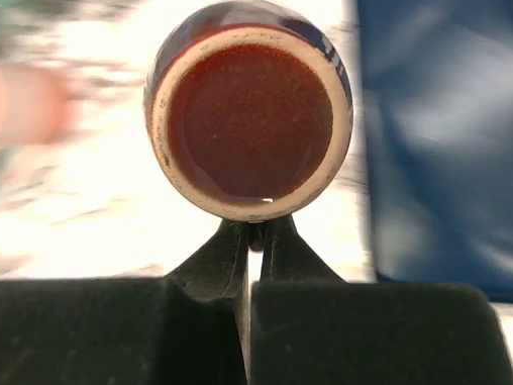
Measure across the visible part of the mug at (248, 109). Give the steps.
Actual size ≈ 4.4 cm
Edge pixels: (149, 134), (349, 84)
Size in pixels = √((349 - 149)² + (134 - 84)²) = 206 px
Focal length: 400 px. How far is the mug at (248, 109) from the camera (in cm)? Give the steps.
Depth = focal length × actual size / size in pixels = 400 × 4.4 / 206 = 8.5 cm
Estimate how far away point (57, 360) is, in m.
0.03
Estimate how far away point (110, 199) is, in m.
0.42
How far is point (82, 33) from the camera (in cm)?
42.1
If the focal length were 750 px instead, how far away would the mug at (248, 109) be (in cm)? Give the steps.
Depth = focal length × actual size / size in pixels = 750 × 4.4 / 206 = 16.0 cm
